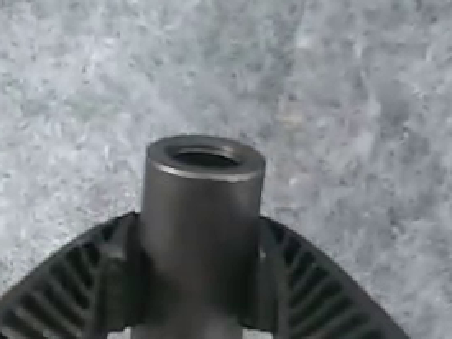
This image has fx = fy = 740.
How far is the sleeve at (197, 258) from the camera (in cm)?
12.1
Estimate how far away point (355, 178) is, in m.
0.151
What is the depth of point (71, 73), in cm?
15.2
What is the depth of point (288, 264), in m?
0.118
